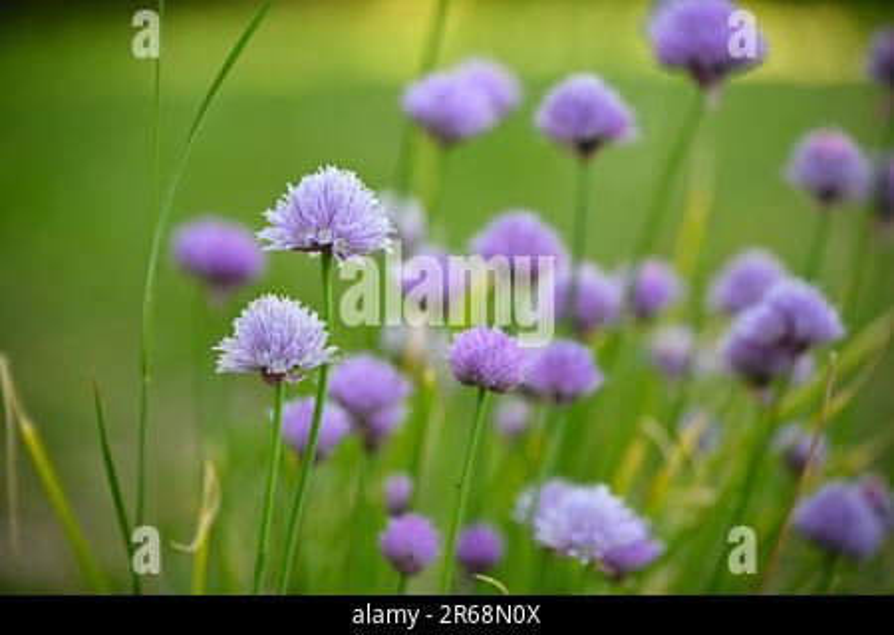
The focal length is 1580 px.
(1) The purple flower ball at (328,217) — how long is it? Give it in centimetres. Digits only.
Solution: 3.1
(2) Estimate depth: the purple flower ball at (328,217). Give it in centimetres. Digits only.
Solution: 40.7
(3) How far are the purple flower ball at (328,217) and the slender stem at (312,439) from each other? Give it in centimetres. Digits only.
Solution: 6.1
